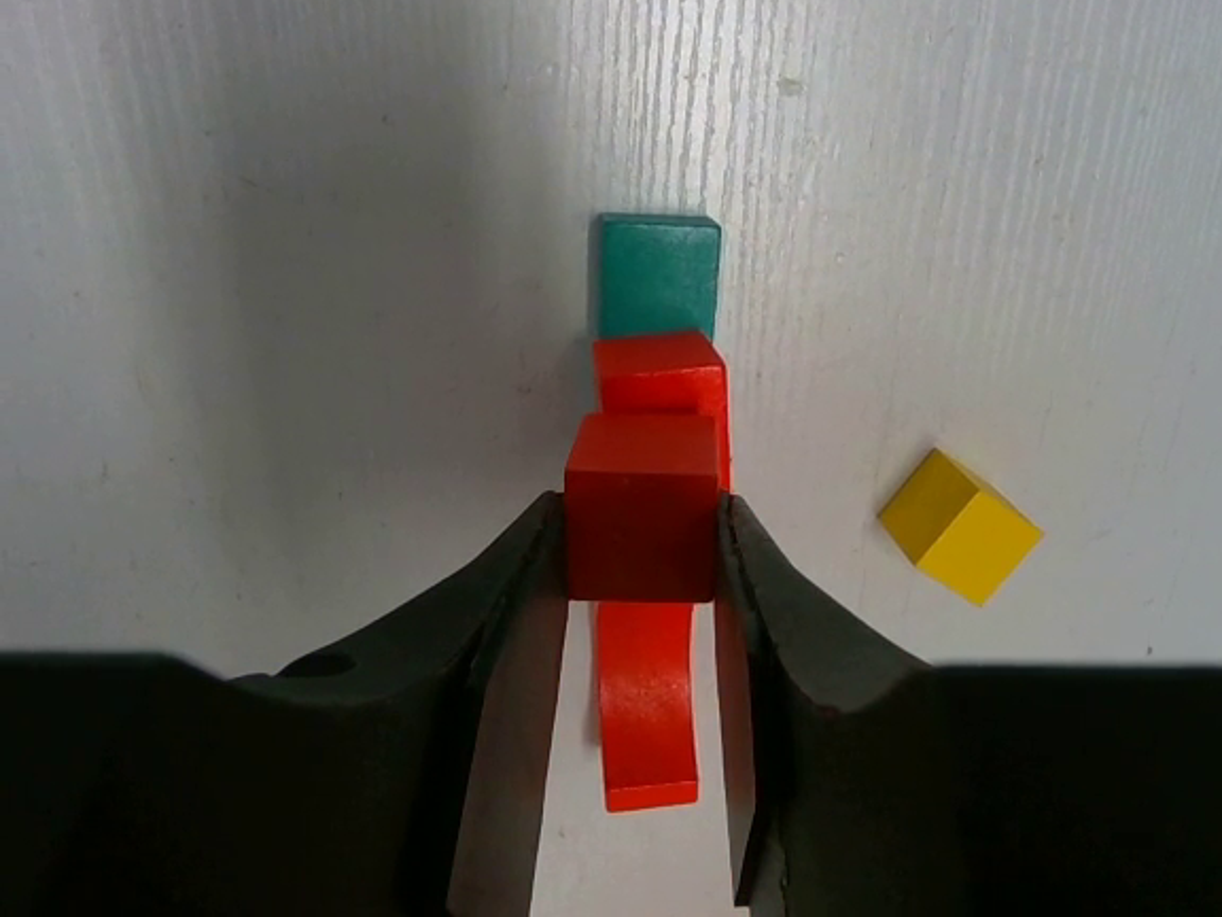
<question>If a person looks straight into the lens, is the yellow cube near (949, 523) on their left side relative to the red block near (643, 480)?
(1) no (2) yes</question>
<answer>2</answer>
<question>A rangefinder aimed at the yellow cube near (949, 523) accidentally measured the red block near (643, 480) instead. Is the resulting reading for the yellow cube near (949, 523) too high or too low?
(1) too low (2) too high</question>
<answer>1</answer>
<question>Adding atmospheric haze in post, where far objects fade toward gray, which of the red block near (643, 480) or the yellow cube near (949, 523) would keep more of its original color?
(1) the yellow cube (2) the red block</question>
<answer>2</answer>
<question>Because of the yellow cube near (949, 523), which side of the frame is the safe lane, right or left?
(1) right (2) left</question>
<answer>2</answer>
